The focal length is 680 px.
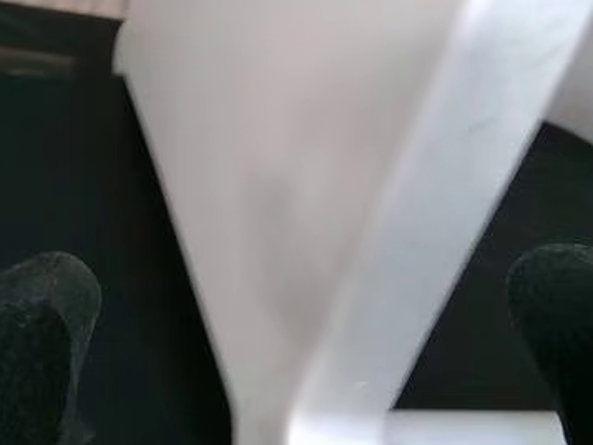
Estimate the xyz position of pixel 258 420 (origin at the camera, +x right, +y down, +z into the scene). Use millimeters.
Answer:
(-14, 73, 254)

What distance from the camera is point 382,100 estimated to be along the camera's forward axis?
0.202 metres

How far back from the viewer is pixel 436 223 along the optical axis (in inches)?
7.98

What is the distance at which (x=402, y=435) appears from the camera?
0.860ft

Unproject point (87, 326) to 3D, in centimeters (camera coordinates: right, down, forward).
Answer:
(-3.0, 1.5, 9.6)

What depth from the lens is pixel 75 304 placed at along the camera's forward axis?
9.0 centimetres

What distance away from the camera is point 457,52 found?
0.584ft

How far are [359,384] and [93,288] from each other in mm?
149

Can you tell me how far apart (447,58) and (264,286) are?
117 millimetres

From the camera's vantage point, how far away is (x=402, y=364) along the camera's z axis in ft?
0.756

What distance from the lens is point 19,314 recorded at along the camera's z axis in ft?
0.253

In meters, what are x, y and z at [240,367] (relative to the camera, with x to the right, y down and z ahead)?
(-0.022, 0.058, 0.273)

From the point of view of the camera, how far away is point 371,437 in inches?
9.76

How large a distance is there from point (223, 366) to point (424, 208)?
0.423 ft

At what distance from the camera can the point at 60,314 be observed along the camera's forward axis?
84mm

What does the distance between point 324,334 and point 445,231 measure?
0.170ft

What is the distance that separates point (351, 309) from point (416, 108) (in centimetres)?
6.7
